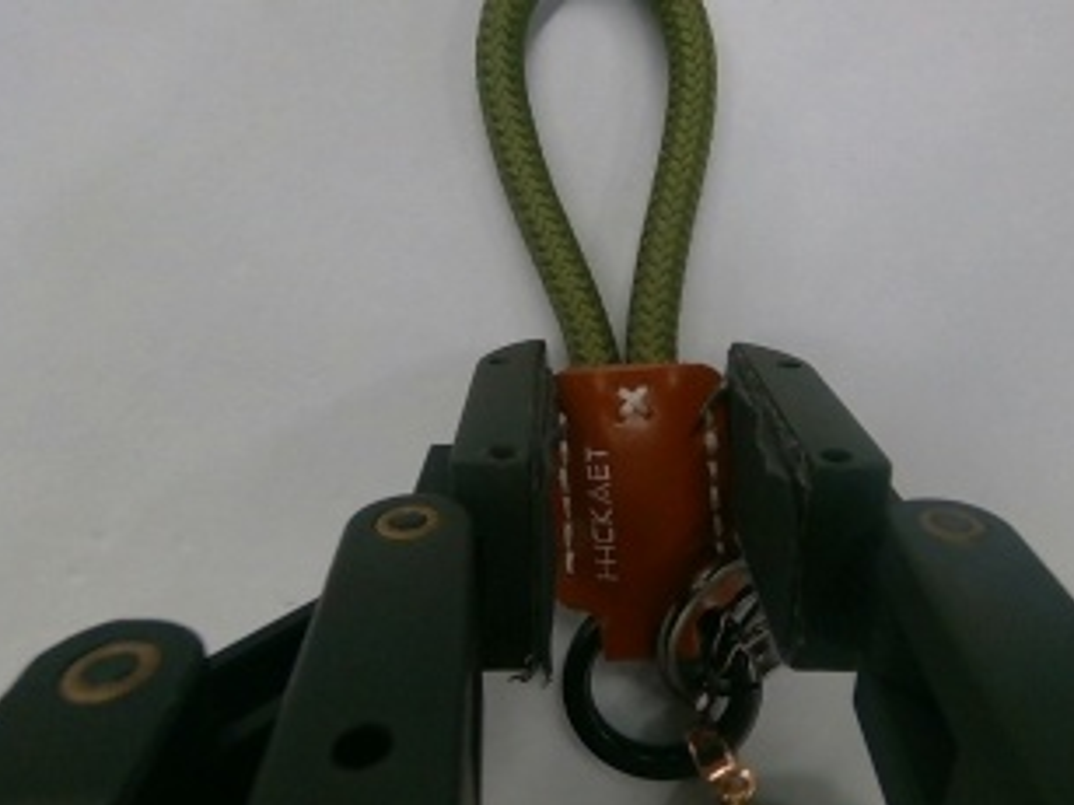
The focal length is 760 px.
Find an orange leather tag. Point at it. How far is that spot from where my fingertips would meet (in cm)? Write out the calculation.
Where the fingertips would meet: pixel (624, 387), depth ≈ 10.8 cm
Orange leather tag: pixel (638, 488), depth ≈ 8.9 cm
Ahead = object depth - fingertip depth = 8.9 - 10.8 = -1.9 cm
Right of the fingertips ≈ 0.1 cm
Down from the fingertips ≈ 1.3 cm
Straight-line distance = sqrt(ahead^2 + right^2 + down^2) = sqrt((-1.9)^2 + 0.1^2 + 1.3^2) = 2.3 cm
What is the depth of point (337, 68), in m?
0.111
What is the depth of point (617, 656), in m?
0.093
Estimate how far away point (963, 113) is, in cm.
11.7
